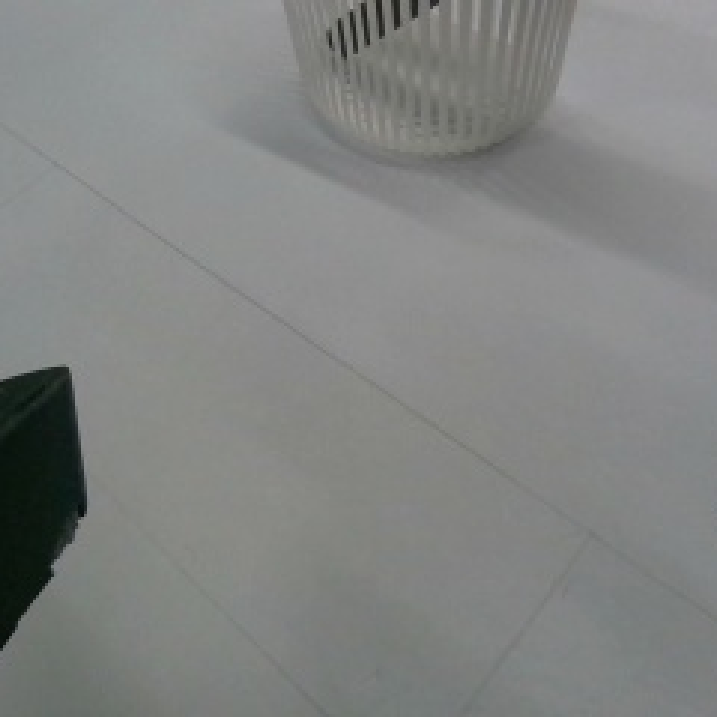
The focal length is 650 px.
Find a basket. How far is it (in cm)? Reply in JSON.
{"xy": [431, 82], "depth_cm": 26.0}
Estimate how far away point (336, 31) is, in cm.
26.1
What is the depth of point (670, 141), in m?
0.286
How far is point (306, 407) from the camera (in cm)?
23.9
